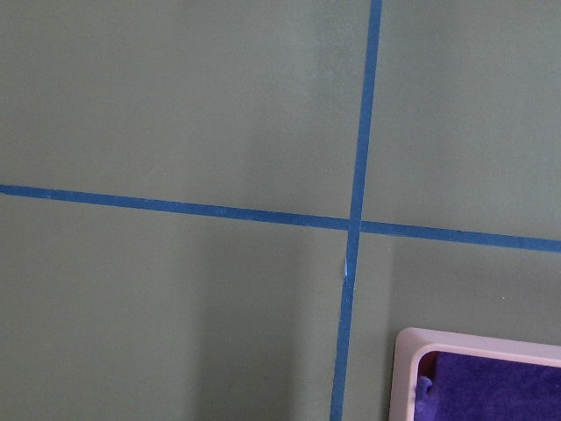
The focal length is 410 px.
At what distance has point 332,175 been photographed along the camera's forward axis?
363 mm

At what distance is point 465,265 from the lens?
344 mm

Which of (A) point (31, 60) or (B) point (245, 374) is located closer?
(B) point (245, 374)

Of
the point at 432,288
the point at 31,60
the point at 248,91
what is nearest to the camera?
the point at 432,288

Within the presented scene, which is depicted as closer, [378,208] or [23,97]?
[378,208]

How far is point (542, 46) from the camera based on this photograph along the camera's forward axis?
1.165ft

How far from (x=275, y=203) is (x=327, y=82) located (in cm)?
12.1

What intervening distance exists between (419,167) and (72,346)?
1.159ft

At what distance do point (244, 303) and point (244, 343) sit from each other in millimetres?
34

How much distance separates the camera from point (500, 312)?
13.31 inches

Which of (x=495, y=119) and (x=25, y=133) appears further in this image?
(x=25, y=133)

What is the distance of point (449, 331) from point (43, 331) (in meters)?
0.364

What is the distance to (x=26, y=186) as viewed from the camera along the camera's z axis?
393mm

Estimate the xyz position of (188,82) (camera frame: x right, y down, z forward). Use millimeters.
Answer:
(-89, -121, 386)

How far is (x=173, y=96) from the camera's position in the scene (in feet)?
1.266

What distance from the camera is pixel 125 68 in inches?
15.50

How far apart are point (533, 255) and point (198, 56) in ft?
1.141

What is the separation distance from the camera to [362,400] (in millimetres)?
342

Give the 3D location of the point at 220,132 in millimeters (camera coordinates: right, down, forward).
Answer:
(-57, -71, 378)

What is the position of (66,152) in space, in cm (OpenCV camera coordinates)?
(-20.8, -5.5, 39.2)

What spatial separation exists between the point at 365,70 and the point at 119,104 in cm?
23.5

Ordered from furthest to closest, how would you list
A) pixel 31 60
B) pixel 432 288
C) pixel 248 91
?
1. pixel 31 60
2. pixel 248 91
3. pixel 432 288

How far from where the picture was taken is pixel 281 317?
356 millimetres
